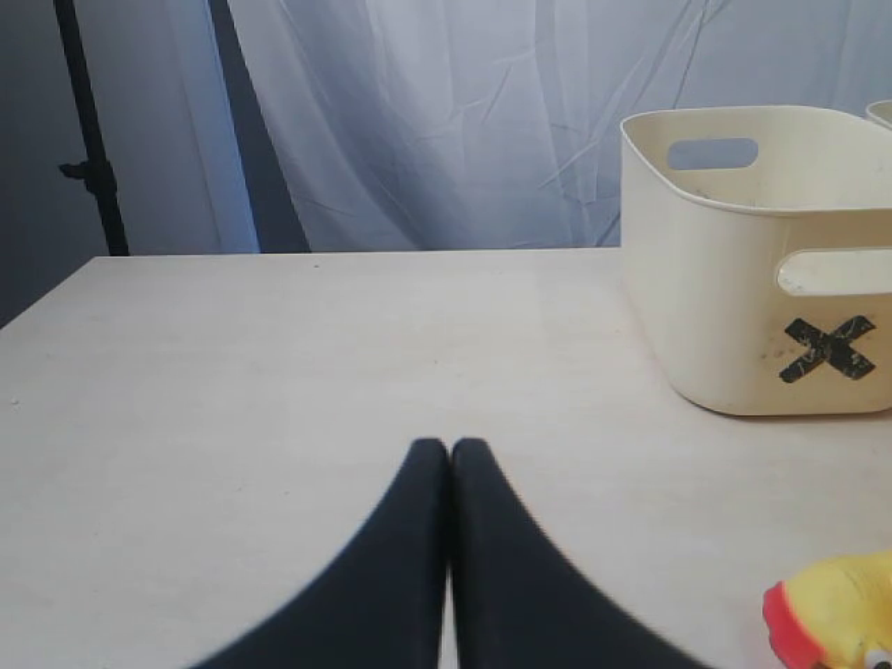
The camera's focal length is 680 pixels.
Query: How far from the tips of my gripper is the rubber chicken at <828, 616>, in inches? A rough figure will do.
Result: 9 in
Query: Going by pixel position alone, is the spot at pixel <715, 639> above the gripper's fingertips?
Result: no
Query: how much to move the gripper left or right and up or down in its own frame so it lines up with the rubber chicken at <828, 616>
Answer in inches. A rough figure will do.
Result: 6 in right; 6 in down
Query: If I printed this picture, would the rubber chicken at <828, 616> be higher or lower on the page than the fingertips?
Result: lower
